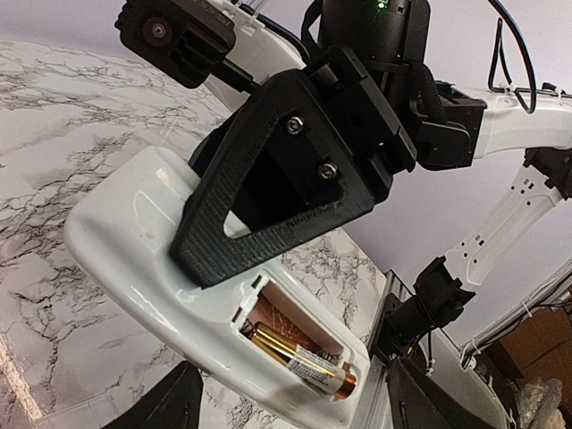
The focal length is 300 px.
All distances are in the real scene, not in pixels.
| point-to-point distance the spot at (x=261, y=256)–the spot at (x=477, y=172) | 63 cm |
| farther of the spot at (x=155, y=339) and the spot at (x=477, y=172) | the spot at (x=477, y=172) |
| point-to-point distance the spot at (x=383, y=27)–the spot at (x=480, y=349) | 74 cm |
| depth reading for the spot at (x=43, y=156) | 23 cm |
